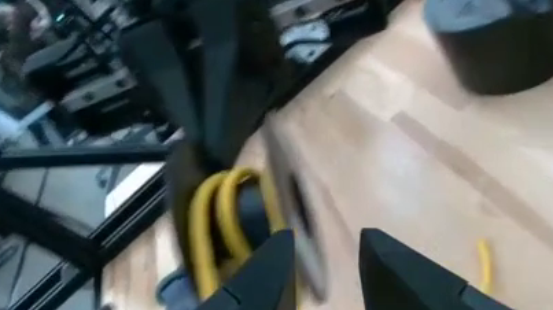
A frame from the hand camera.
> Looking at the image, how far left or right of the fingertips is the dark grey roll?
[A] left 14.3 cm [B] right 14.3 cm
B
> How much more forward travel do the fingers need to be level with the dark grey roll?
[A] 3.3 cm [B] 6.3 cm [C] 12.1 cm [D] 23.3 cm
D
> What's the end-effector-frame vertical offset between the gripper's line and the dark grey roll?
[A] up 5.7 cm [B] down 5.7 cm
A
